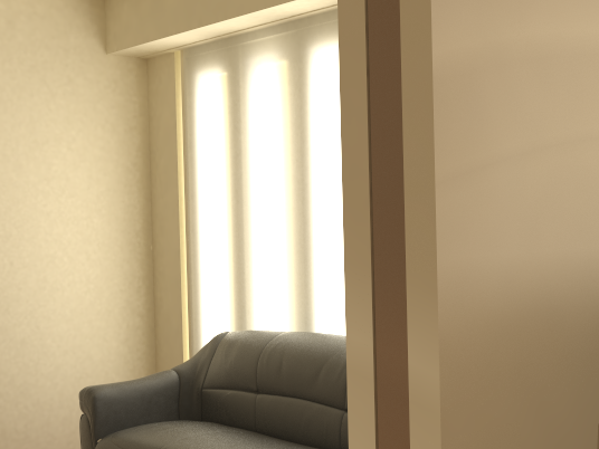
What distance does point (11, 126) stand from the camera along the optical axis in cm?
610

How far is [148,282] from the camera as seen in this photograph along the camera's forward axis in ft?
21.9

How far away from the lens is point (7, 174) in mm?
6080

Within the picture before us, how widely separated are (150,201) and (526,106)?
5977mm

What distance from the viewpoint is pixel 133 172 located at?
662cm

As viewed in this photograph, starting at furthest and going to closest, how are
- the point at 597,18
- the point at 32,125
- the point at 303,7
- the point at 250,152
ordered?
the point at 32,125 > the point at 250,152 > the point at 303,7 > the point at 597,18

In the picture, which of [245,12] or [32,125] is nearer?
[245,12]

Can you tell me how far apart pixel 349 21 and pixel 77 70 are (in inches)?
227

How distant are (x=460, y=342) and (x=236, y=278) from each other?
516 centimetres

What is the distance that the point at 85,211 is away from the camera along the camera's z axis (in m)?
6.40

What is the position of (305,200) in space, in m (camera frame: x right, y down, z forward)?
(0.03, -0.13, 5.40)

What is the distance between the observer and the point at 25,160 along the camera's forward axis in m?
6.15

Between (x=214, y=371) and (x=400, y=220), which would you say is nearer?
(x=400, y=220)

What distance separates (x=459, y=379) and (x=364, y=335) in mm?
94

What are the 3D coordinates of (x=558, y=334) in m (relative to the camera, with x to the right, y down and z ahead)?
(0.23, 0.10, 0.87)

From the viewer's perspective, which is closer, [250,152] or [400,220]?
[400,220]

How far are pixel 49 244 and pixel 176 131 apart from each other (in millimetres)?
1070

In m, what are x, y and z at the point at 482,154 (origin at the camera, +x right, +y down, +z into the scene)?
(0.15, -0.06, 0.81)

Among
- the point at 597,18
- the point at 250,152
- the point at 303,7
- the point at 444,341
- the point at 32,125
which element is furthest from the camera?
the point at 32,125

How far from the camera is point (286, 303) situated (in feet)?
18.2

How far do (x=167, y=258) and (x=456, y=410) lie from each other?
5.86 meters

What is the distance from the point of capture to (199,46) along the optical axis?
616 cm

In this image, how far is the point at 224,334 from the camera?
565 centimetres
